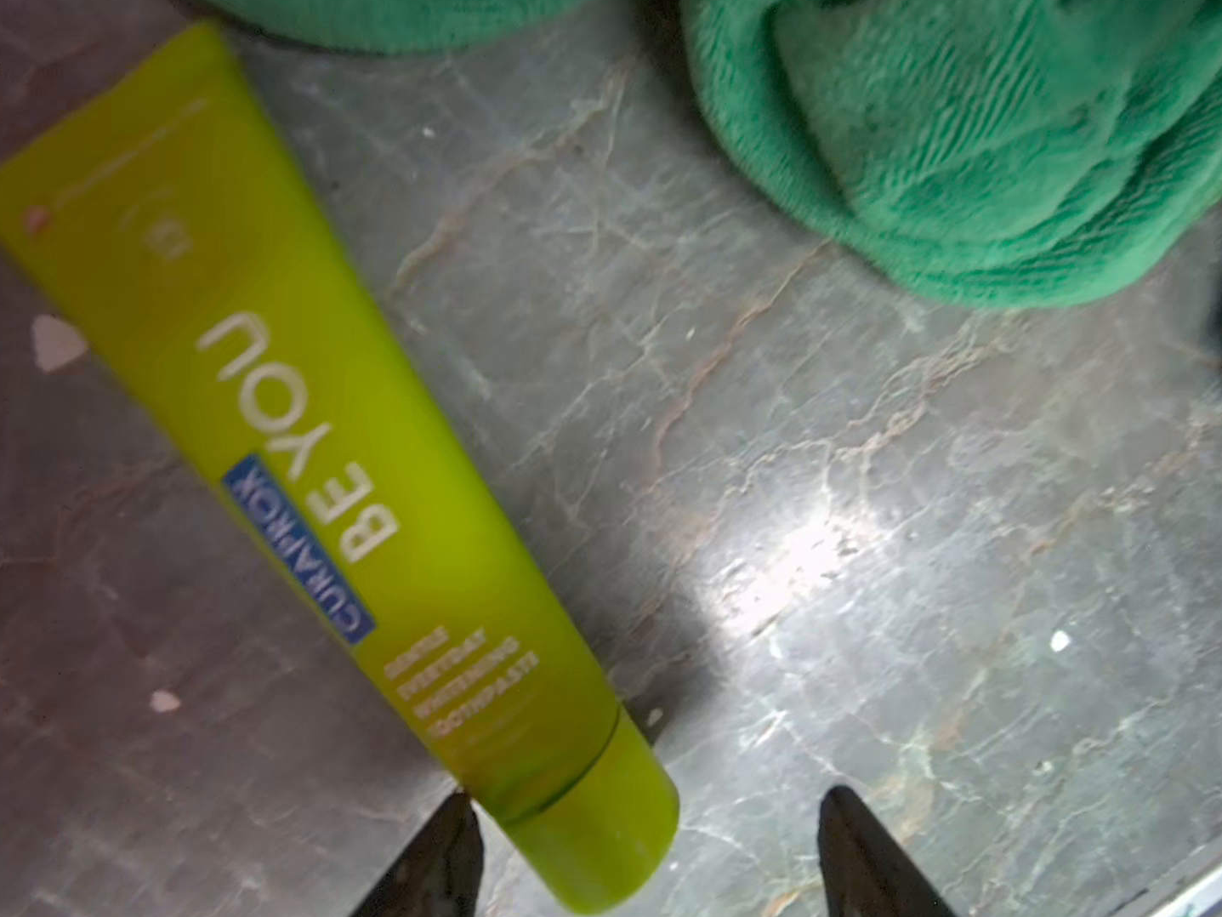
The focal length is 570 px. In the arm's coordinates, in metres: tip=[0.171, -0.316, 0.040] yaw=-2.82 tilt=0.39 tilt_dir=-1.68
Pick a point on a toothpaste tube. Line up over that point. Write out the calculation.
Toothpaste tube: pixel (298, 446)
Where the gripper would land: (642, 784)
Offset right in the picture ~ -0.054 m
Offset up in the picture ~ 0.058 m
Picture right, in the arm's axes = (cos(yaw), sin(yaw)) = (cos(-2.82), sin(-2.82)) = (-0.949, -0.316)
Picture up, in the arm's axes = (-sin(yaw), cos(yaw)) = (0.316, -0.949)
Move = offset right * picture right + offset up * picture up = -0.054 * (-0.949, -0.316) + 0.058 * (0.316, -0.949) = (0.070, -0.038) m
New position = tip + move = (0.171, -0.316) + (0.070, -0.038) = (0.241, -0.354) m
Length of the move = sqrt(0.070**2 + (-0.038)**2) = 0.080 m
Lined up before the move (within 0.02 m)? 0.080 >= 0.02, so no
